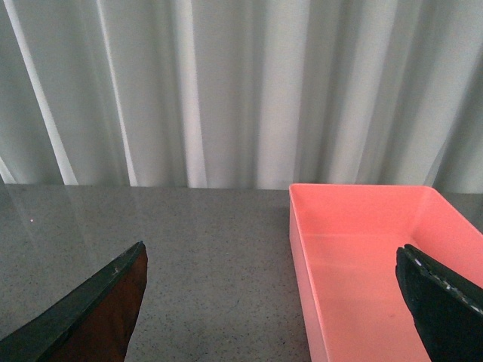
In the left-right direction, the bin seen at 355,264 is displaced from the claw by 180 mm right.
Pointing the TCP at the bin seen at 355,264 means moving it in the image down.
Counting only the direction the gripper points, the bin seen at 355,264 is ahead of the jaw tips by 288 mm.
